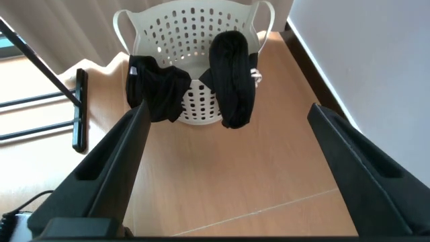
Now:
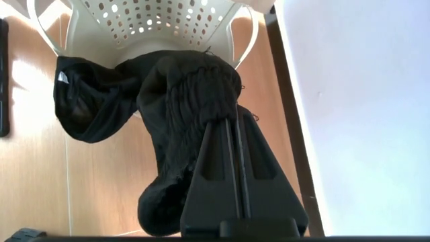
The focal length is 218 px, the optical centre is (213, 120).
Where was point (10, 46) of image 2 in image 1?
[89, 87]
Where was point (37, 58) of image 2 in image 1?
[107, 91]
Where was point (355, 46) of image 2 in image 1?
[363, 11]
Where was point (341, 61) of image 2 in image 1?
[356, 30]
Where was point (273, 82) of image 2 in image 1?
[302, 83]
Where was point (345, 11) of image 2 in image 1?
out of view
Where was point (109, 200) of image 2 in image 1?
[168, 201]
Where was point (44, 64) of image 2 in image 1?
[112, 94]
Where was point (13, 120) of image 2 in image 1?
[90, 138]
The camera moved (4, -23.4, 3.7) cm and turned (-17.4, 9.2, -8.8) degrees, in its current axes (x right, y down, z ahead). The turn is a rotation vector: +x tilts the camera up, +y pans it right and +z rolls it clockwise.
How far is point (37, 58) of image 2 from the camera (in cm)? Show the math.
In image 1: (107, 91)
Lens distortion: small
Without the rotation = (107, 91) rotated by (17.4, -9.2, 8.8) degrees = (57, -12)
Shift in y = -12 - 58 = -70 px
Pixels from centre = -12 - 120 = -132 px
Depth = (focal length · move down - pixels from centre · move ahead) / shift = (218 · (-23.4) - (-132) · 3.7) / (-70) = (-5101.2 - (-488.4)) / (-70) = -4612.8 / (-70) = 65.9 cm
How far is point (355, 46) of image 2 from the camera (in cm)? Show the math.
In image 1: (363, 11)
Lens distortion: small
Without the rotation = (363, 11) rotated by (17.4, -9.2, 8.8) degrees = (360, -44)
Shift in y = -44 - 46 = -90 px
Pixels from centre = -44 - 120 = -164 px
Depth = (focal length · move down - pixels from centre · move ahead) / shift = (218 · (-23.4) - (-164) · 3.7) / (-90) = (-5101.2 - (-606.8)) / (-90) = -4494.4 / (-90) = 49.9 cm
